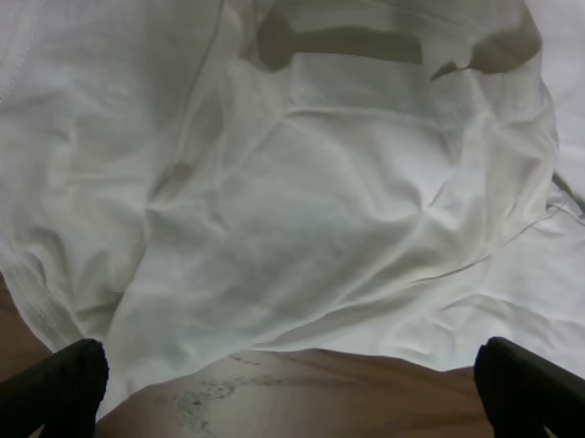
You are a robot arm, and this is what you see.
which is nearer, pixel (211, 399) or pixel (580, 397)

Pixel (580, 397).

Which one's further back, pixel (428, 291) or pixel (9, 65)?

Pixel (428, 291).

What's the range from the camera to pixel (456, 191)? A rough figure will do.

7 inches.

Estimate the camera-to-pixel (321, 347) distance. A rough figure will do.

8 inches.

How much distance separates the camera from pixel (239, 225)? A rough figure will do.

7 inches.

